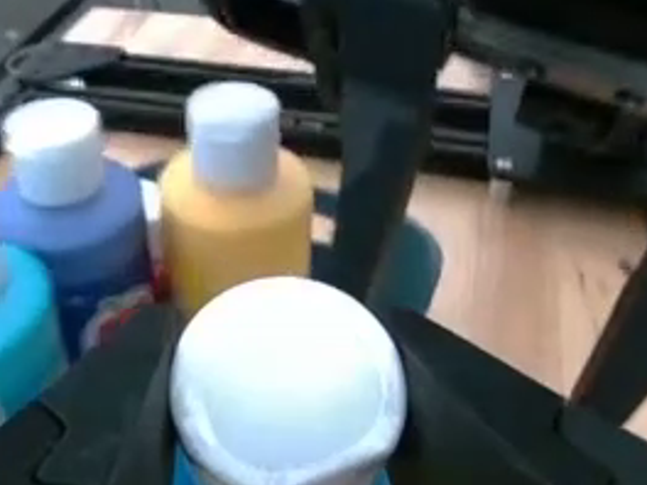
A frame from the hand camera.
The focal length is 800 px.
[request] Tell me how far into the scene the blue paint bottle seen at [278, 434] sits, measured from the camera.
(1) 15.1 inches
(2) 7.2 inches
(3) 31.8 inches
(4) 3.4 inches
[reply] 4
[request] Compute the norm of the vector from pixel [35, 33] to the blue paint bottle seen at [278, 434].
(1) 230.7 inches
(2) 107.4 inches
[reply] 2
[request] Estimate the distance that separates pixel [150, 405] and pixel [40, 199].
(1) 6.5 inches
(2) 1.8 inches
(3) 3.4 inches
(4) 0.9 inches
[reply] 1
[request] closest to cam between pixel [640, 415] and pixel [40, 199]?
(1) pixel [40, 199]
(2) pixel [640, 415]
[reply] 1
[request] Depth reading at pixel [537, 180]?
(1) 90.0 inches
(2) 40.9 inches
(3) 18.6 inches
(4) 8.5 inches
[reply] 3
